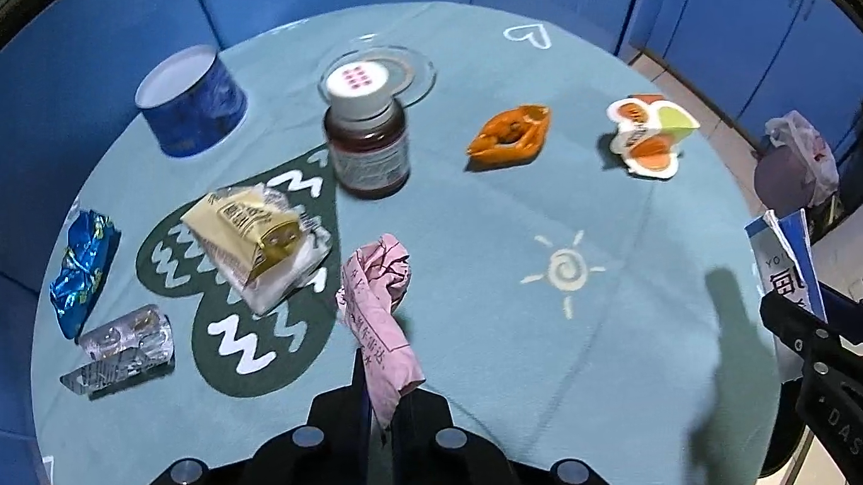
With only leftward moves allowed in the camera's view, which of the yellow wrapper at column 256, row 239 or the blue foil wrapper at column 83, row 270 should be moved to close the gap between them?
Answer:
The yellow wrapper
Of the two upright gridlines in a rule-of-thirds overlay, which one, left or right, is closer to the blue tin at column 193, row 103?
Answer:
Left
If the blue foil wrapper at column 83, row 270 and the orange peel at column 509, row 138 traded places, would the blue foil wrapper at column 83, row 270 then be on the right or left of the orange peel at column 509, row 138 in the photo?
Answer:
Right
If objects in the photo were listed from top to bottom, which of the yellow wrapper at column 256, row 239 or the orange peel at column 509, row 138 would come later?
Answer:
The yellow wrapper
